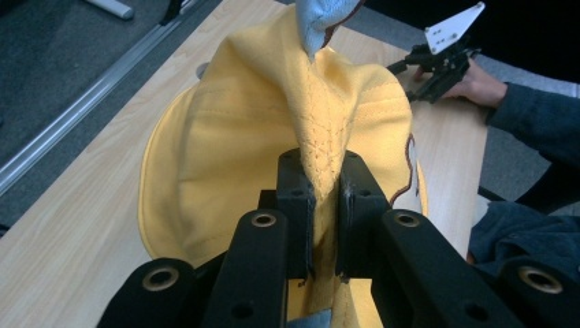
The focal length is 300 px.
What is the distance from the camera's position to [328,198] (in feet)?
0.299

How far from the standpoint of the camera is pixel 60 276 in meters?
0.383

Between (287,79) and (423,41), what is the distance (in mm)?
1591

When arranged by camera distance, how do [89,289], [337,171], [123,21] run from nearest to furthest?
1. [337,171]
2. [89,289]
3. [123,21]

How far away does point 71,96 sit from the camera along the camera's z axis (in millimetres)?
1231

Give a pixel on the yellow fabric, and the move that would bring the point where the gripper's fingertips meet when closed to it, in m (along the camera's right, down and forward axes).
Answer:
(322, 175), offset (0.000, -0.003, -0.021)

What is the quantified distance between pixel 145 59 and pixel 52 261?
1.193 meters

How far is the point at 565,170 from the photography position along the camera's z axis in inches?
21.84

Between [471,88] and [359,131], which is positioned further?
[471,88]

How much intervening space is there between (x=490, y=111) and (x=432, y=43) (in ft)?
0.654

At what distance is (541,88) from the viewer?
143.6cm

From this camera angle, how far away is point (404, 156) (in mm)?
144

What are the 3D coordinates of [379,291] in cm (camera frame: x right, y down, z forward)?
(2.3, 3.3, 7.6)

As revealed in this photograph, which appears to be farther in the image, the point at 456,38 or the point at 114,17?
the point at 114,17

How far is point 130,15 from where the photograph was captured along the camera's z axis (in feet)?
4.774

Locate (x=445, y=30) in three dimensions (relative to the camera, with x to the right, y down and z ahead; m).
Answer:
(0.242, -0.206, 0.454)

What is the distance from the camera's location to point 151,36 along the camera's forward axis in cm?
141.7

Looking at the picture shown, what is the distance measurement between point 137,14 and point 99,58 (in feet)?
1.083

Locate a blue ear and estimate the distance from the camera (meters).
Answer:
(322,21), 0.095 meters
